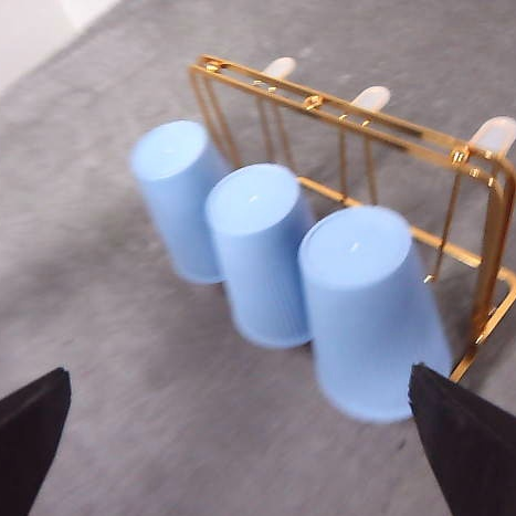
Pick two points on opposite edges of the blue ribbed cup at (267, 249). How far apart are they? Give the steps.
True size ≈ 12.6 cm
Endpoints: (247, 166), (292, 346)
Apparent size = √((292 − 247)² + (346 − 166)²) = 186 px
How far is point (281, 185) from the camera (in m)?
0.290
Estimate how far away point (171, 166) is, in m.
0.331
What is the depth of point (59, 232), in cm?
55.6
